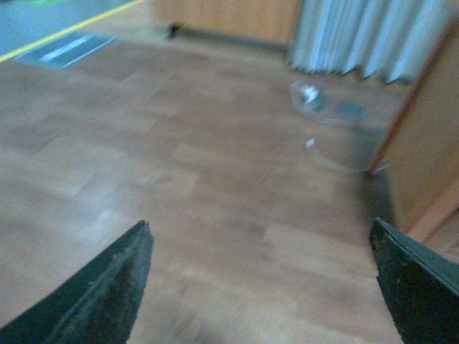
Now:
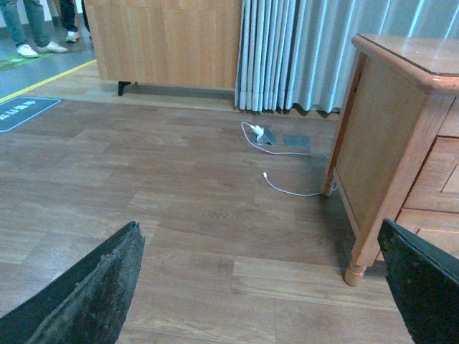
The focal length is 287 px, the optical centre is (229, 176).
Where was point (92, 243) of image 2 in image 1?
[136, 188]
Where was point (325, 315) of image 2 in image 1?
[349, 294]
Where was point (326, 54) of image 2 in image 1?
[404, 12]
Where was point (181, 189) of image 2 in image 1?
[223, 146]
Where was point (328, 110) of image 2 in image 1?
[388, 80]
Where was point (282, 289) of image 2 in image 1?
[310, 262]
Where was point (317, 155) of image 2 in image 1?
[369, 128]
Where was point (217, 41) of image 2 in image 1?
out of view
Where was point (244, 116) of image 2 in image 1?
[296, 74]
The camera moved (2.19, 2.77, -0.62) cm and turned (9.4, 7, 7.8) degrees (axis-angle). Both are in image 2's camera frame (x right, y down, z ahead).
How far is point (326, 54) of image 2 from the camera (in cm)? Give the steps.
Match in image 1: (404, 12)
Lens distortion: small
Corrected for the turn = (404, 12) rotated by (-9.4, -7, -7.8) degrees = (331, 60)
Shift in y = 60 − 54 = 6 px, too small to triangulate
Estimated depth ≈ 151.5 cm
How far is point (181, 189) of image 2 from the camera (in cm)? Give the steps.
Match in image 1: (223, 146)
Lens distortion: small
Corrected for the turn = (223, 146) rotated by (-9.4, -7, -7.8) degrees = (187, 197)
Shift in y = 197 − 189 = 8 px, too small to triangulate
Estimated depth ≈ 103.6 cm
